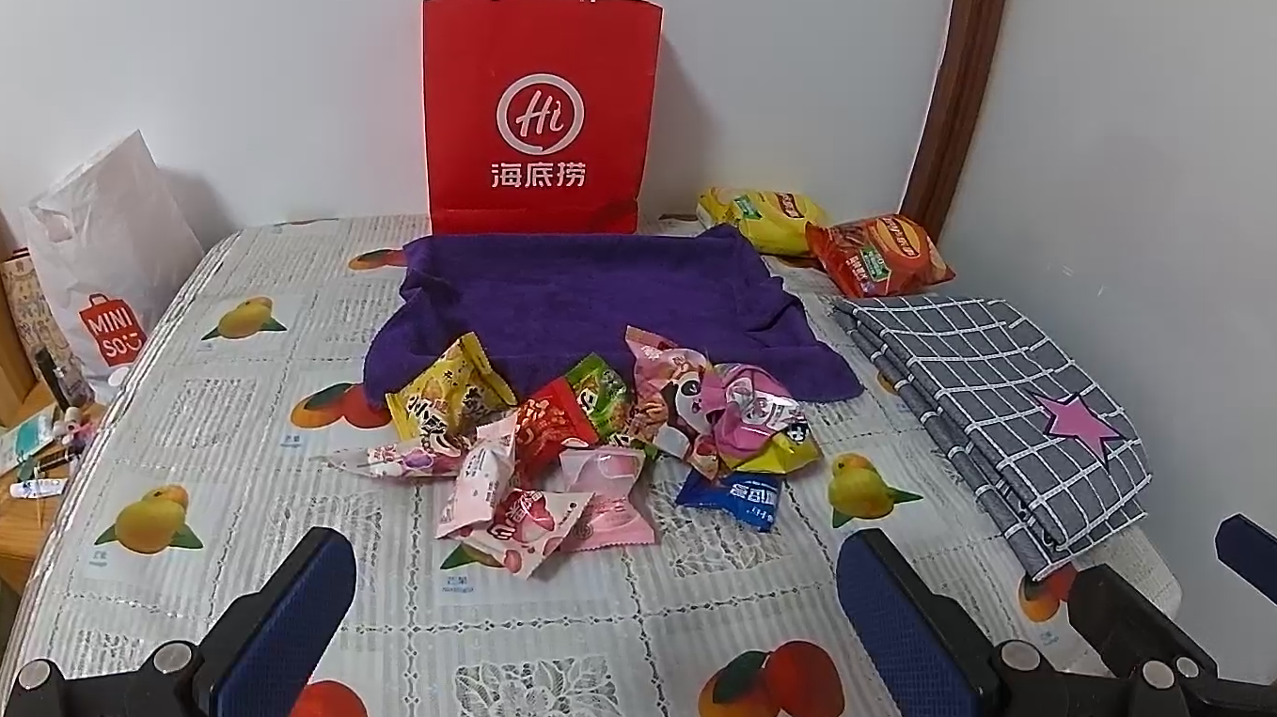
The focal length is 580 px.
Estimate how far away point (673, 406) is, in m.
0.335
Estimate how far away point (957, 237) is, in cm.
73.4
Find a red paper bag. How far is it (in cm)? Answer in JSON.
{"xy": [543, 116], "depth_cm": 51.8}
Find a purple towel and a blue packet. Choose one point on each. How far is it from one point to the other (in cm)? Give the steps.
Purple towel: at (608, 299), depth: about 53.8 cm
Blue packet: at (733, 498), depth: about 34.4 cm
Gap in the image plane: about 16.2 cm
Depth gap = 53.8 - 34.4 = 19.4 cm
Total distance = sqrt(gap in the image plane^2 + depth gap^2) = sqrt(16.2^2 + 19.4^2) = 25.3 cm
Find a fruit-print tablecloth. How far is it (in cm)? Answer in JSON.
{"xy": [552, 665], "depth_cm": 26.0}
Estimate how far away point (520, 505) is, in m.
0.315
